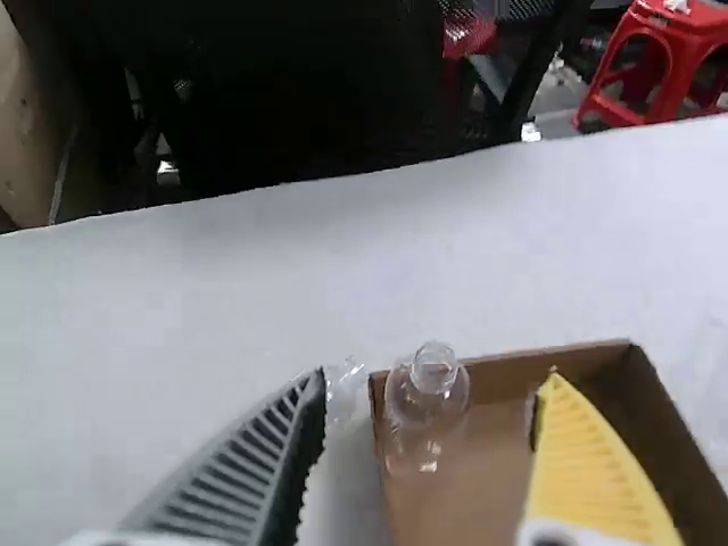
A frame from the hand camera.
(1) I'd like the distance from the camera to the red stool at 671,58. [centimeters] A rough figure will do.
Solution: 142 cm.
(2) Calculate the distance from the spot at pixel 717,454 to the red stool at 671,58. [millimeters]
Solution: 1467 mm.
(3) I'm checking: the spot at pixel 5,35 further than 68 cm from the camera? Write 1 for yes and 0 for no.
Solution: 1
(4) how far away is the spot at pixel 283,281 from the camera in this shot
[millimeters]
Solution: 375 mm.
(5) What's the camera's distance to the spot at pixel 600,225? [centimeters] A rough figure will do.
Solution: 42 cm.
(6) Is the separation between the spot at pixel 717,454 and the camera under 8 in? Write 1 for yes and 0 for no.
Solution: 0
